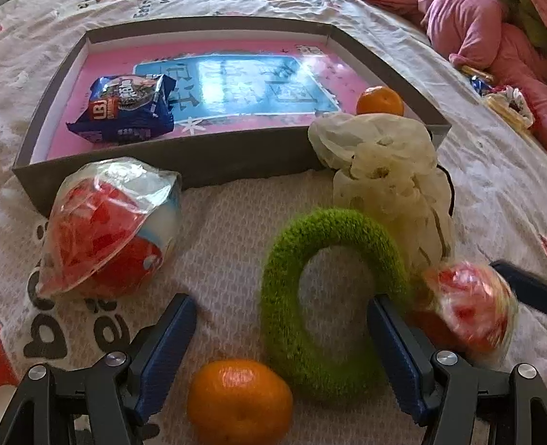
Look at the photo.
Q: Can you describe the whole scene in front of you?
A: I see a pale bedsheet printed with dark and reddish circles, with a dark-rimmed tray or box at the back holding a blue packet and a small orange round item. In front of it are a fuzzy green loop, an orange fruit, a crumpled beige item and red items in clear wrapping. My black gripper fingers reach in from the bottom, and some pink fabric lies in the top right corner.
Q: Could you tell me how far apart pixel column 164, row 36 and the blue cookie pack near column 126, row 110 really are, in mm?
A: Around 179 mm.
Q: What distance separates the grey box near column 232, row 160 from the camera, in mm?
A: Around 157 mm.
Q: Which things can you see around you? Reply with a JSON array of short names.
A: ["patterned bedsheet", "dark-rimmed tray", "blue packet", "orange round fruits", "fuzzy green loop", "crumpled beige item", "red items in clear wrapping", "pink fabric"]
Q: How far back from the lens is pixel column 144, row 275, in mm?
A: Around 103 mm.
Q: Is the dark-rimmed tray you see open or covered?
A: It is open, with its pink and blue inside showing.
